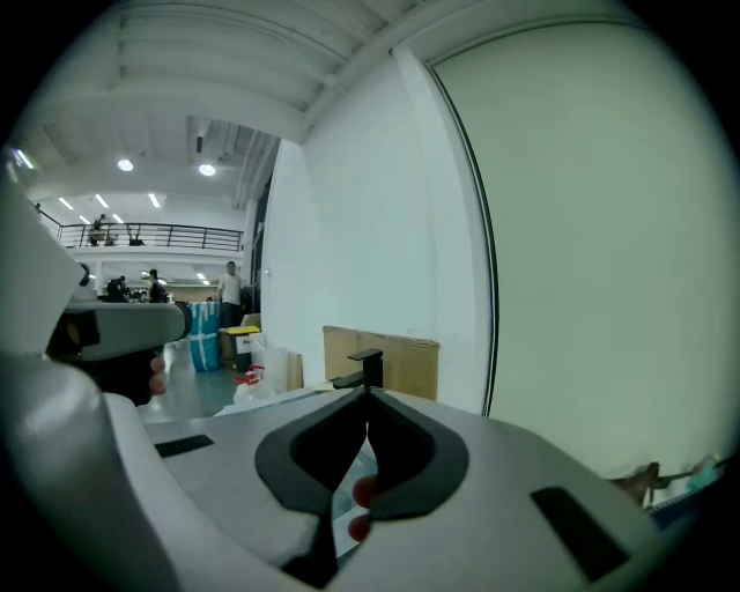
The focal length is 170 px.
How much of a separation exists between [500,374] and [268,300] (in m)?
2.108

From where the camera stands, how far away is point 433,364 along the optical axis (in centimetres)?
42.8

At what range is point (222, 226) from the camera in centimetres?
490.6

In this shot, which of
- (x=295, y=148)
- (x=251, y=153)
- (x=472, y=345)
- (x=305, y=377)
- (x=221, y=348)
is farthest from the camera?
(x=251, y=153)

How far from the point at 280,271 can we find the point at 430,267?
1.481m

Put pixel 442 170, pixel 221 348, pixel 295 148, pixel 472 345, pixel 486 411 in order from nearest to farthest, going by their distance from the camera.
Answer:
pixel 472 345 → pixel 442 170 → pixel 486 411 → pixel 295 148 → pixel 221 348

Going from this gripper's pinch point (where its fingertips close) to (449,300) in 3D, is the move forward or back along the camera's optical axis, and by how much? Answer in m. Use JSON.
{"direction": "forward", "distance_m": 0.307}

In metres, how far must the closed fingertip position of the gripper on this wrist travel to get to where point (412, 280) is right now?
0.459

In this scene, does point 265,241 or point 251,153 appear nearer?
point 265,241

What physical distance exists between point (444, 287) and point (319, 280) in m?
0.718

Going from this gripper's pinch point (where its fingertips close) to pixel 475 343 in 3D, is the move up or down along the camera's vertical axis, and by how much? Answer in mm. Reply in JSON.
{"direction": "down", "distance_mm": 57}

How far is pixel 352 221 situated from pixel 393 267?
34.4cm

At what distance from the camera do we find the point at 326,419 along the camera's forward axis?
0.069 meters

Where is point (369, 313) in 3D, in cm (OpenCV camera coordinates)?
(0.2, 6.2, 66.6)

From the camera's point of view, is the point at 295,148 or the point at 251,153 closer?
the point at 295,148

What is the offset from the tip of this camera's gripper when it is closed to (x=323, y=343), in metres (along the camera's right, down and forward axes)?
(-0.245, 0.201, 0.820)

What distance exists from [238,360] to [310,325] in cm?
158.1

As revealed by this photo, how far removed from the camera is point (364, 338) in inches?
24.88

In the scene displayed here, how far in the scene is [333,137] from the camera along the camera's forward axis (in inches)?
37.12

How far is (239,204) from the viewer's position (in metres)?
5.202

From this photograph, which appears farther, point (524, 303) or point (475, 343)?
point (524, 303)

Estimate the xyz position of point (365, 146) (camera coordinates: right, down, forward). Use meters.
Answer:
(-0.015, -0.749, 0.698)

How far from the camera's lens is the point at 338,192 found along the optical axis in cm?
85.1

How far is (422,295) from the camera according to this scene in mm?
501

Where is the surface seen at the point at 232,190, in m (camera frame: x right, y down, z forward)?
(-4.717, -3.747, 4.550)

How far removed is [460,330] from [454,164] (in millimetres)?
450

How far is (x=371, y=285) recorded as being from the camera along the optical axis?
66.0 cm
